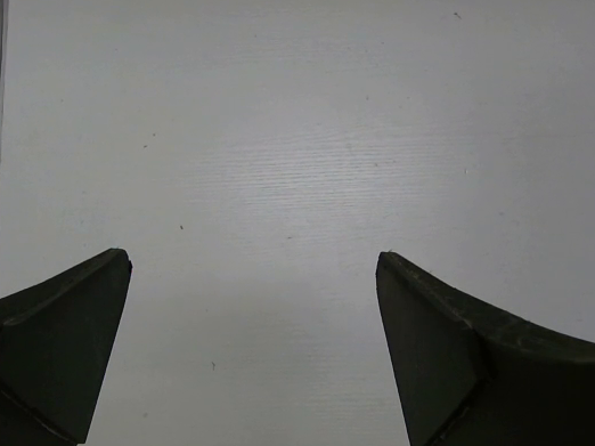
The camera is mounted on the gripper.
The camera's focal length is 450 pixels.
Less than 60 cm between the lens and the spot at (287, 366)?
yes
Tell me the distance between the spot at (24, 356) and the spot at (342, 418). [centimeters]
38.5
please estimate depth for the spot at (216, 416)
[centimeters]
42.1
